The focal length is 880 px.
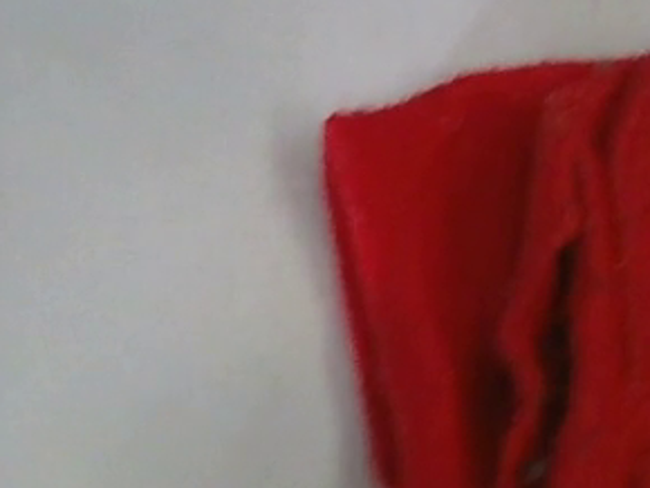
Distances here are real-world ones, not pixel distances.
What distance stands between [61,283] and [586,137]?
0.218 ft

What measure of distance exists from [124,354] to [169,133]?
28mm

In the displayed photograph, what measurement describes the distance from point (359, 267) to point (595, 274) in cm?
2.8

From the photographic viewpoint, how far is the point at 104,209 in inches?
4.44

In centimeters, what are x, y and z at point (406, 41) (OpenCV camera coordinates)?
(1.1, -2.7, 12.0)

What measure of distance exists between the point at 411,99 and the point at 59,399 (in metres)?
0.06

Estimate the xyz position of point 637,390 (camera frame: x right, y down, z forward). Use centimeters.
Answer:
(3.8, 1.7, 10.1)

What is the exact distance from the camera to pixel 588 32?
0.12m

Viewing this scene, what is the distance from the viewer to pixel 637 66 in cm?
11.8

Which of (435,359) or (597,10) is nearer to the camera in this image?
(435,359)

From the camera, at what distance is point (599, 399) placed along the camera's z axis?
0.10 meters

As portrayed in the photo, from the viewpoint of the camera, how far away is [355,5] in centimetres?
12.1

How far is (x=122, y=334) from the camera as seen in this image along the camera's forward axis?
0.11 metres

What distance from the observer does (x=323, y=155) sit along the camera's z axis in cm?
11.2

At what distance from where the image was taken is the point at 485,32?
122 mm

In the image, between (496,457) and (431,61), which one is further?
(431,61)

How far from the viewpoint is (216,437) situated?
0.11 meters

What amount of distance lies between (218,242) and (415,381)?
0.100 ft

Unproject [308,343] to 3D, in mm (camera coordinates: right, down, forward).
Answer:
(-2, 13, 111)
